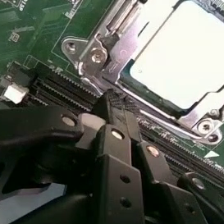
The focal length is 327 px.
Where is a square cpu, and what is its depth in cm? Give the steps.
Location: (195, 57)
Edges: (160, 95), (221, 20)
Size in the image = sqrt((221 - 160)**2 + (95 - 20)**2) = 97 px
Real size ~ 4.3 cm
Distance = focal length * real size / size in the image = 327 * 4.3 / 97 = 14.5 cm
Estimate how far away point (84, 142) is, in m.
0.113
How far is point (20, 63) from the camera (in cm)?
16.5
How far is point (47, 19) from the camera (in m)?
0.152
